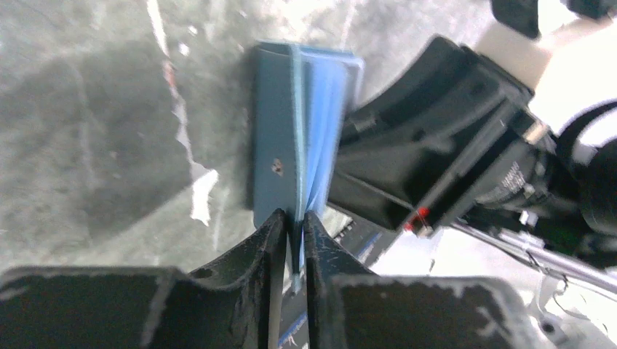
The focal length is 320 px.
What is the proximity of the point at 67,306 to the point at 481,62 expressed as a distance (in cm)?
18.3

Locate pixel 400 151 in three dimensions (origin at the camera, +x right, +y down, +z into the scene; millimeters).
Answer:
(47, -13, 159)

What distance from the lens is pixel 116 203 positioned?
132 millimetres

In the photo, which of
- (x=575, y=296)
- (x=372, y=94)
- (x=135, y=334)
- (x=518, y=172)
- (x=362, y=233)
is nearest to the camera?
(x=135, y=334)

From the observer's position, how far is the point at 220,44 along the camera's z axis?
0.14 metres

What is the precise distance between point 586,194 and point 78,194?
0.25 metres

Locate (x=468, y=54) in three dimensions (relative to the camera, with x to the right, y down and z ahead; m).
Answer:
(0.084, -0.064, 0.163)

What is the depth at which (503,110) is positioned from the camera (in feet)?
0.45

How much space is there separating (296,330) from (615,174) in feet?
0.90

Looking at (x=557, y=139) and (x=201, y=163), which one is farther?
(x=557, y=139)

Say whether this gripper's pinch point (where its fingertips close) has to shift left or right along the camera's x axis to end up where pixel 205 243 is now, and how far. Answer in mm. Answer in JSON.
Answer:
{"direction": "left", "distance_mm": 53}

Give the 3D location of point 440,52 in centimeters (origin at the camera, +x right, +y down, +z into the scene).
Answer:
(7.2, -6.7, 16.8)

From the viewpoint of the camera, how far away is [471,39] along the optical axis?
46.1 centimetres

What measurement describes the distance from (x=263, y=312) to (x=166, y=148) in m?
0.10

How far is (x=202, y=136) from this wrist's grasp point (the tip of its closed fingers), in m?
0.06

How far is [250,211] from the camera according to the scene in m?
0.20

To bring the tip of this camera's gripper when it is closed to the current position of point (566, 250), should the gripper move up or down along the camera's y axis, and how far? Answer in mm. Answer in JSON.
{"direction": "down", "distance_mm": 37}

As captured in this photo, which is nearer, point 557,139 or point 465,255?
point 557,139

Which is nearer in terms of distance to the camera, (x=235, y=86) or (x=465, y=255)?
(x=235, y=86)

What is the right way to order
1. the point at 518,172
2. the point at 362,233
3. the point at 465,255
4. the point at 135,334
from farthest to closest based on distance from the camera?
the point at 465,255 > the point at 362,233 > the point at 518,172 > the point at 135,334

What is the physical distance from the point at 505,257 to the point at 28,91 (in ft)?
3.84

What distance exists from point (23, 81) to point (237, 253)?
0.279 ft

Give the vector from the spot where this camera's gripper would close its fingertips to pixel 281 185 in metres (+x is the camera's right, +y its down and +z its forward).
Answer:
(-0.006, -0.013, 0.000)

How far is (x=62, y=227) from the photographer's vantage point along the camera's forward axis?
11.9 cm

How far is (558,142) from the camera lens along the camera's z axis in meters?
0.19

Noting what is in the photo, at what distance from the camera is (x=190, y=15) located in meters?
0.13

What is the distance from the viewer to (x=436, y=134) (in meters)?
0.15
